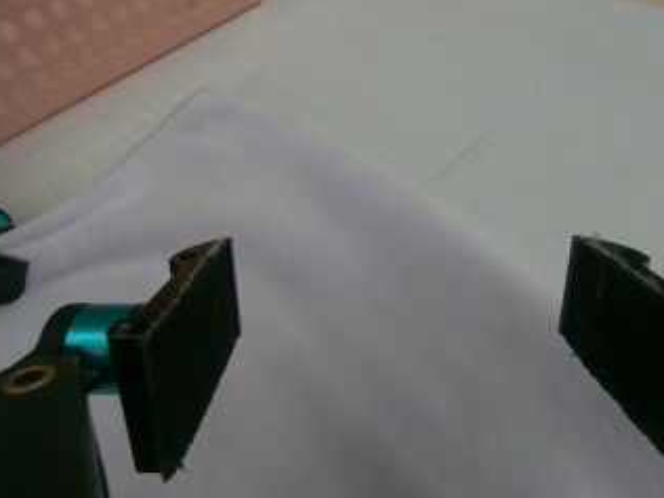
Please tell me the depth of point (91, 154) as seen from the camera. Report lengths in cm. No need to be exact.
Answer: 27
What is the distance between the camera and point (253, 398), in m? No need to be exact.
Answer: 0.17
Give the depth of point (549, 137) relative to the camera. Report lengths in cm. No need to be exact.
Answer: 22
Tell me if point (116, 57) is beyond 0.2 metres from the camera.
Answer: yes
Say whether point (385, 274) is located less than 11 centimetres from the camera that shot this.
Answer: no
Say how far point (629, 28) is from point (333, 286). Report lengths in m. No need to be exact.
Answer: 0.24
